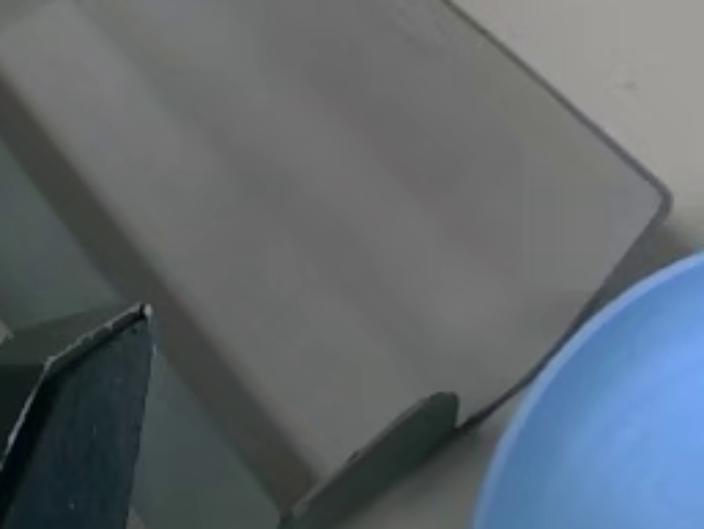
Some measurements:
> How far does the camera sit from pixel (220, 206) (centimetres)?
about 24 cm
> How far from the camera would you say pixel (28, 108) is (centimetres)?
about 25 cm
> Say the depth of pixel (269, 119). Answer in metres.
about 0.25 m
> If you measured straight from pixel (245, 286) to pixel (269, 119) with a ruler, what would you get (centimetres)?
about 4 cm
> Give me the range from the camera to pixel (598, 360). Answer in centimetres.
about 22 cm
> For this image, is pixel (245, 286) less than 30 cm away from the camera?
yes
